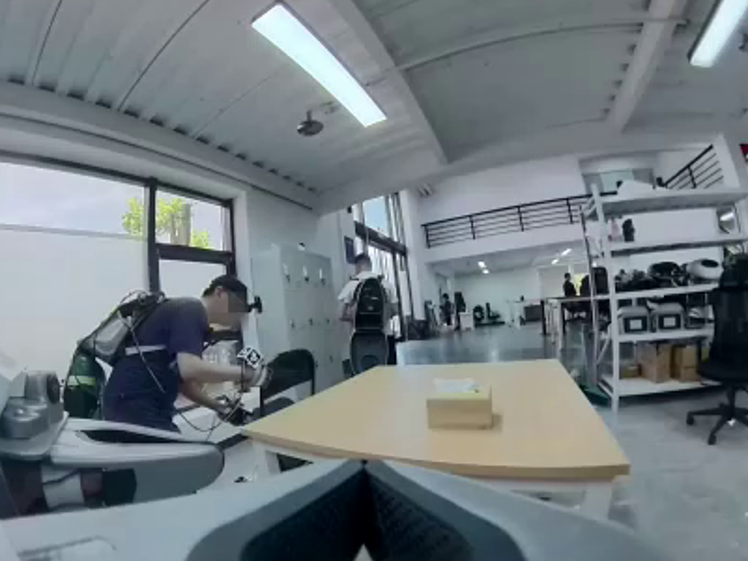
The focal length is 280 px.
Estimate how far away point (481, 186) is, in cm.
477.8
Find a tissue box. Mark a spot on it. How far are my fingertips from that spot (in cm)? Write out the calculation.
Where the fingertips would meet: pixel (351, 453), depth ≈ 10.7 cm
Tissue box: pixel (453, 402), depth ≈ 66.2 cm
Ahead = object depth - fingertip depth = 66.2 - 10.7 = 55.5 cm
Right of the fingertips ≈ 21.3 cm
Down from the fingertips ≈ 14.8 cm
Straight-line distance = √(ahead² + right² + down²) = √(55.5² + 21.3² + 14.8²) = 61.3 cm
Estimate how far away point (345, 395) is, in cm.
109.6
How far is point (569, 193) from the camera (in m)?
4.142
